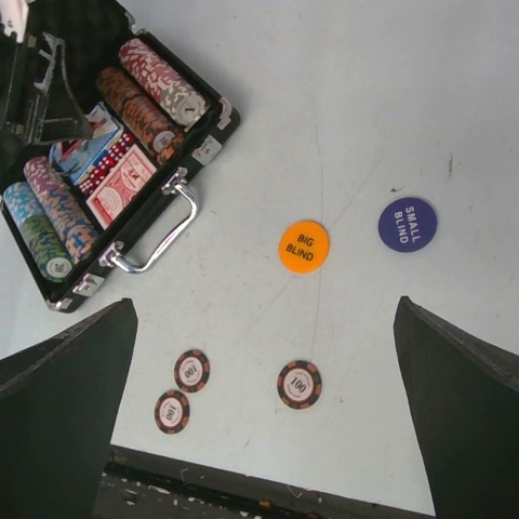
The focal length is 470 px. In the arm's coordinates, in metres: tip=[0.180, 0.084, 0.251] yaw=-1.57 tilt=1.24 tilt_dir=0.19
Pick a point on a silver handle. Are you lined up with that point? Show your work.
Silver handle: pixel (176, 233)
Where the gripper would land if it went straight down: (412, 364)
Gap right in the picture ~ -0.230 m
Gap up in the picture ~ 0.143 m
Picture right, in the arm's axes = (cos(yaw), sin(yaw)) = (cos(-1.57), sin(-1.57)) = (0.001, -1.000)
Picture up, in the arm's axes = (-sin(yaw), cos(yaw)) = (1.000, 0.001)
Move = gap right * picture right + gap up * picture up = -0.230 * (0.001, -1.000) + 0.143 * (1.000, 0.001) = (0.143, 0.230) m
Target = tip + move = (0.180, 0.084) + (0.143, 0.230) = (0.323, 0.314) m
Length of the move = sqrt(0.143**2 + 0.230**2) = 0.271 m
Lined up (within 0.02 m)? 0.271 >= 0.02, so no
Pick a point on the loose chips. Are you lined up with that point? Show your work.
Loose chips: pixel (191, 370)
Where the gripper would land if it went straight down: (412, 364)
Gap right in the picture ~ -0.205 m
Gap up in the picture ~ 0.001 m
Picture right, in the arm's axes = (cos(yaw), sin(yaw)) = (cos(-1.57), sin(-1.57)) = (0.001, -1.000)
Picture up, in the arm's axes = (-sin(yaw), cos(yaw)) = (1.000, 0.001)
Move = gap right * picture right + gap up * picture up = -0.205 * (0.001, -1.000) + 0.001 * (1.000, 0.001) = (0.001, 0.205) m
Target = tip + move = (0.180, 0.084) + (0.001, 0.205) = (0.181, 0.289) m
Length of the move = sqrt(0.001**2 + 0.205**2) = 0.205 m
Lined up (within 0.02 m)? 0.205 >= 0.02, so no
